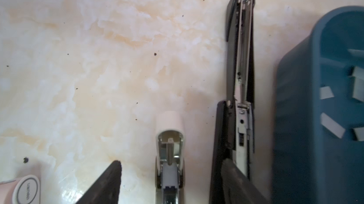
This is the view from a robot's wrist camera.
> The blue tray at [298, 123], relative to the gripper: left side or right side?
Right!
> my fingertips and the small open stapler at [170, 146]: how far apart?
Looks like 18 millimeters.
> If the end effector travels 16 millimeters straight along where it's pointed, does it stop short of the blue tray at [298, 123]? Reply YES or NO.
YES
